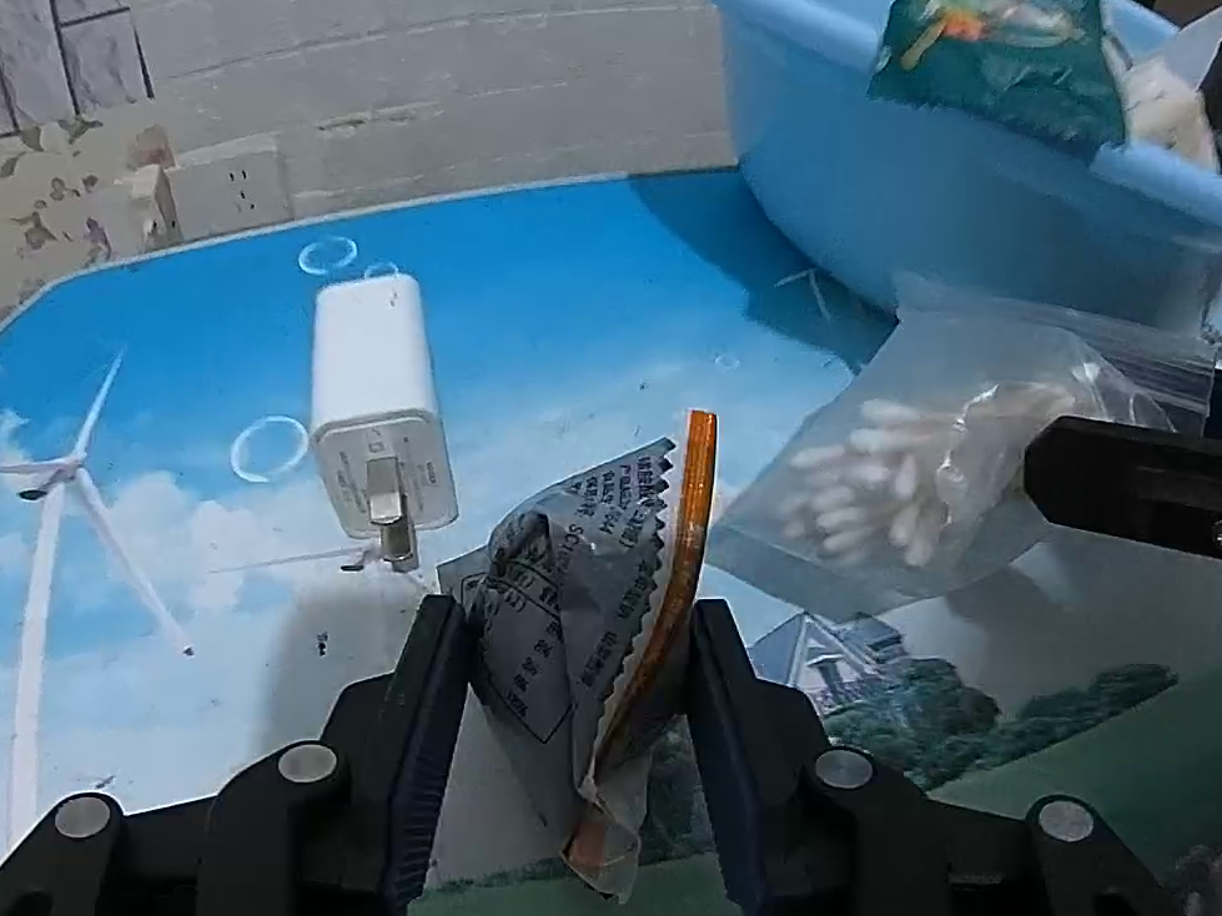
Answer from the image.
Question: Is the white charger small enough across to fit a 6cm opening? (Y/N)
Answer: Y

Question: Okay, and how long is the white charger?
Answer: 6.5cm

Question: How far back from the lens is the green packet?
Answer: 11.7cm

